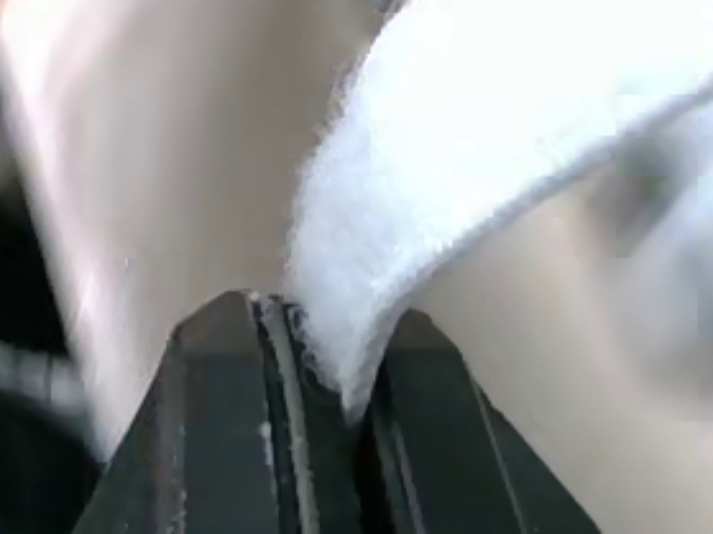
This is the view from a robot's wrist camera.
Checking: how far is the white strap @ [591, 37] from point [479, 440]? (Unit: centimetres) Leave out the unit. 2.8
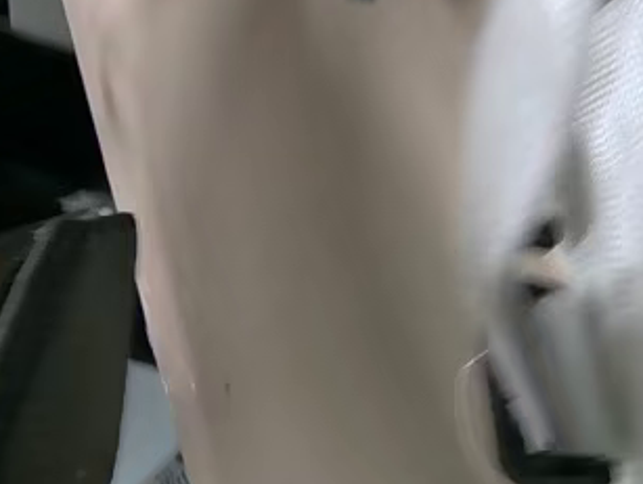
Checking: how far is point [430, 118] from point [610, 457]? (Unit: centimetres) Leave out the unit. 10.1
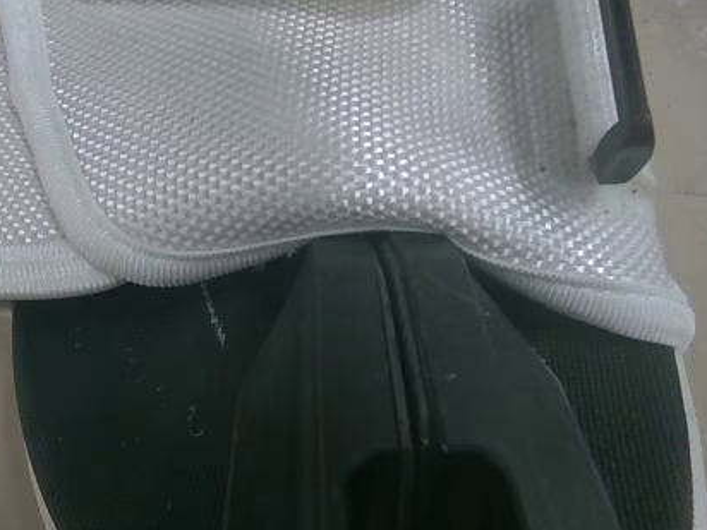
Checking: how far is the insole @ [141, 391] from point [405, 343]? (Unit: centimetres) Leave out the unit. 4.5
